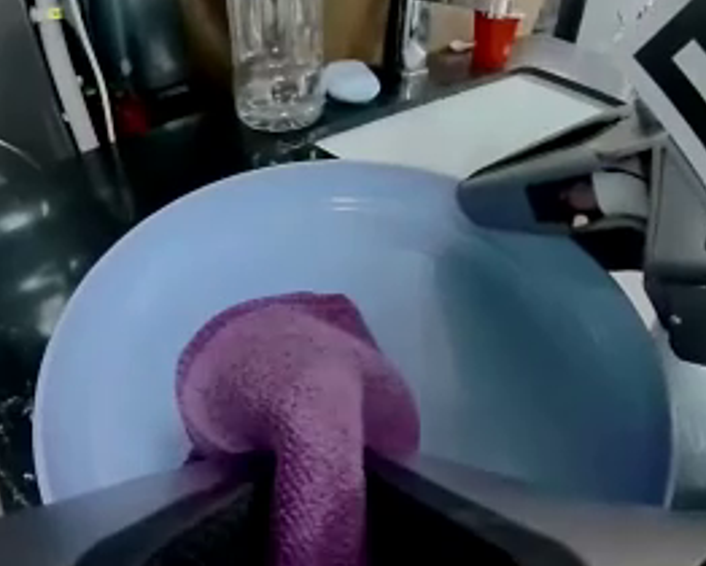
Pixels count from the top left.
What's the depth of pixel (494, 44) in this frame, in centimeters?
51.2
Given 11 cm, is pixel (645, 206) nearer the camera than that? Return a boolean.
False
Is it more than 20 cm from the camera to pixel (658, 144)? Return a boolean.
False
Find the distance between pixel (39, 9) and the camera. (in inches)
11.6
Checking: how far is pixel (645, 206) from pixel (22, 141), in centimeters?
53.9
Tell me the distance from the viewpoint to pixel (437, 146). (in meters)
0.379
